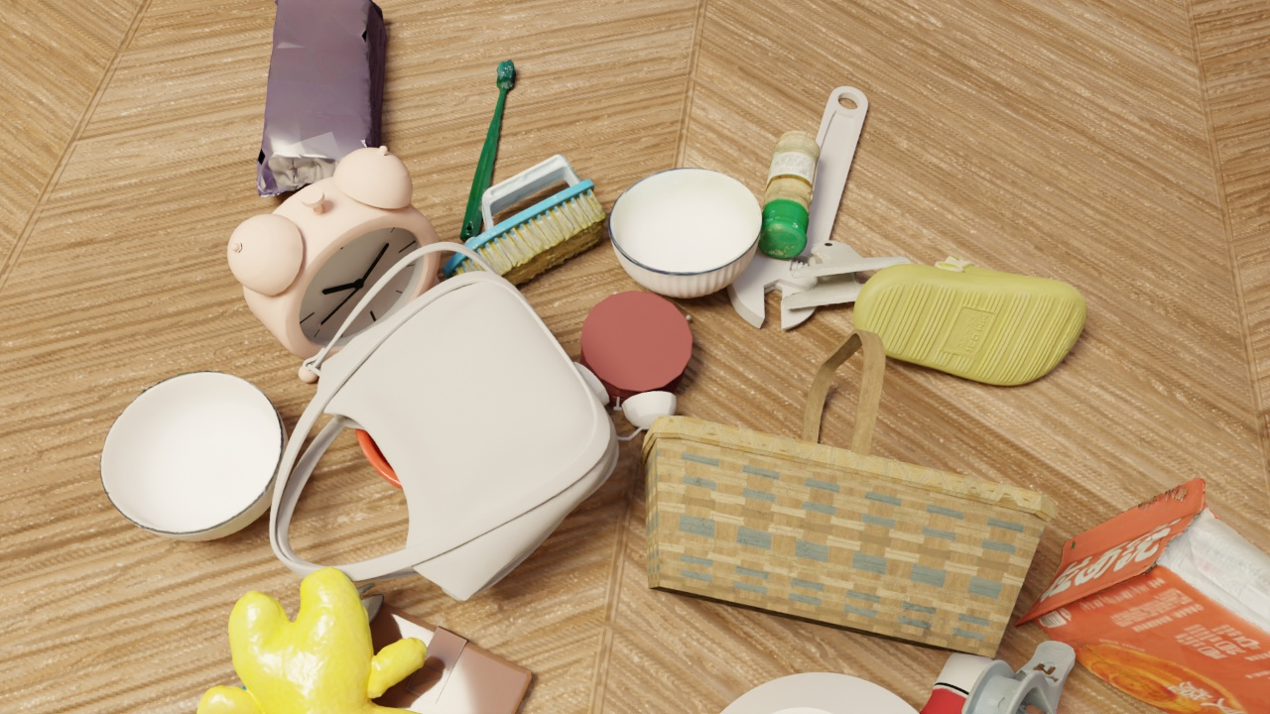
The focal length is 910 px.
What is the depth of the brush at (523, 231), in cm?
72.3
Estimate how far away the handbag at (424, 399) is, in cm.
59.7
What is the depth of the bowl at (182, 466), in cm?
61.7
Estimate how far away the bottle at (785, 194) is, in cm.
74.9
